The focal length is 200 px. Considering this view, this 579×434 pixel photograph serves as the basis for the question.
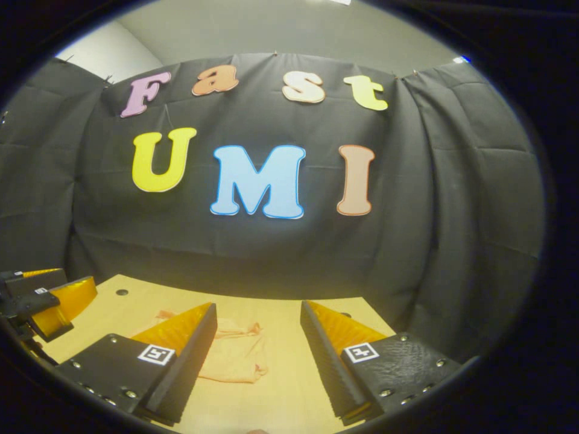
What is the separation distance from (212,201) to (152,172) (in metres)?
0.329

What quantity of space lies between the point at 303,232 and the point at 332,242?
0.124 m

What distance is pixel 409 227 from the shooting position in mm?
720

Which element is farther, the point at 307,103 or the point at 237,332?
the point at 307,103

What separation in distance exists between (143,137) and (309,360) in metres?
1.145

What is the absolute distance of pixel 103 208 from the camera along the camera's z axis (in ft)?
1.928

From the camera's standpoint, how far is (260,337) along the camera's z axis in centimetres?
44.8

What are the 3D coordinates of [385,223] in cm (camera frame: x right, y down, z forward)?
(40.5, 2.9, 73.3)

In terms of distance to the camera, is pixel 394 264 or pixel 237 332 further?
pixel 394 264

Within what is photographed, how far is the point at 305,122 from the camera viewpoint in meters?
0.695

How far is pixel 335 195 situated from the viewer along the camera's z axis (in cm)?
72.1

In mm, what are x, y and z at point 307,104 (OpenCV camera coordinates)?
(101, -540, 688)

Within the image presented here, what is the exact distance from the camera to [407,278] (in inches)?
28.63

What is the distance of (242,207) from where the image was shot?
701 millimetres

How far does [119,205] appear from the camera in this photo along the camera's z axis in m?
0.610

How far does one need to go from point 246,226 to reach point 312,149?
427mm

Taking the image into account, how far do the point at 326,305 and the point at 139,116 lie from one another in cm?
131.6

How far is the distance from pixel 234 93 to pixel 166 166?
484 mm

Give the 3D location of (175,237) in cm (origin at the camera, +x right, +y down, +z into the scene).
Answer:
(-45.8, 9.5, 67.4)

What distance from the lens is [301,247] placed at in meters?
0.725
